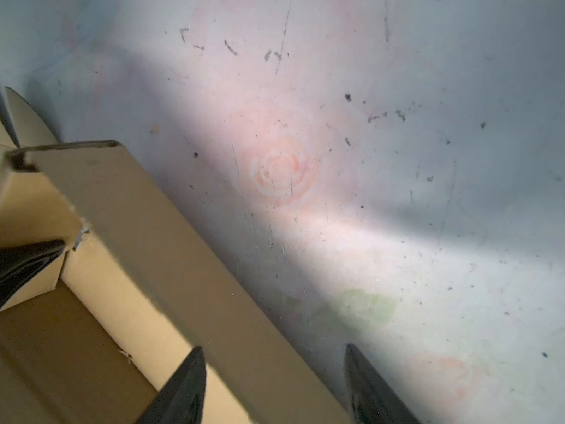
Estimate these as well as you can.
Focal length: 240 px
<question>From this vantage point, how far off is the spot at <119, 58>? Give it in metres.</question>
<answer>Around 0.152 metres.</answer>
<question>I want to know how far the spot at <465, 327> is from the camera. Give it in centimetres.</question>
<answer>The depth is 13.5 centimetres.</answer>
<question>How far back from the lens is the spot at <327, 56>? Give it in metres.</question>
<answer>It's about 0.125 metres away.</answer>
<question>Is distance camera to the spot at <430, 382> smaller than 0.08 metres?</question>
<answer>no</answer>
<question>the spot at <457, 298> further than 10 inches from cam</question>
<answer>no</answer>
